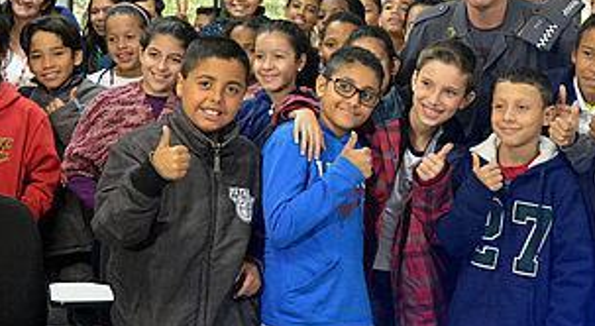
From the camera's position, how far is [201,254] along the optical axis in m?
2.52

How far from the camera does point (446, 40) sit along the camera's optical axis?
2.91 meters

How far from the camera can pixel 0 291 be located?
2.70 m

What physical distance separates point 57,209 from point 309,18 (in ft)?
8.21

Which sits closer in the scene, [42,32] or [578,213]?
[578,213]

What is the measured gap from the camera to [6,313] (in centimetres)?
270

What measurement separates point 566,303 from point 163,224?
38.9 inches

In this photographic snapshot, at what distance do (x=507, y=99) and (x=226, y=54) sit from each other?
2.35ft

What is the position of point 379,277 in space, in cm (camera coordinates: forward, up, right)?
(283, -31, 23)

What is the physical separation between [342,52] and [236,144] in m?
0.38

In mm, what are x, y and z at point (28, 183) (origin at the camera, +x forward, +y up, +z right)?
(3207, -57, -802)

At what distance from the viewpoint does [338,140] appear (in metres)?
2.69

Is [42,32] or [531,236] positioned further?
[42,32]

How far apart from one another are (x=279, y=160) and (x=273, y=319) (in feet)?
1.28

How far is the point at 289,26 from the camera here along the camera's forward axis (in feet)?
10.4

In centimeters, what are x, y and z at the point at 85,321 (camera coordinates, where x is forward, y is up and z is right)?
(259, -38, -51)

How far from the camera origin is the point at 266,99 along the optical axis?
124 inches

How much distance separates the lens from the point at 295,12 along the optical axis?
216 inches

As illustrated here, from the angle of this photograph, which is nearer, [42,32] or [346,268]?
[346,268]

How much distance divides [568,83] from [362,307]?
101cm

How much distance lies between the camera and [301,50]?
322cm
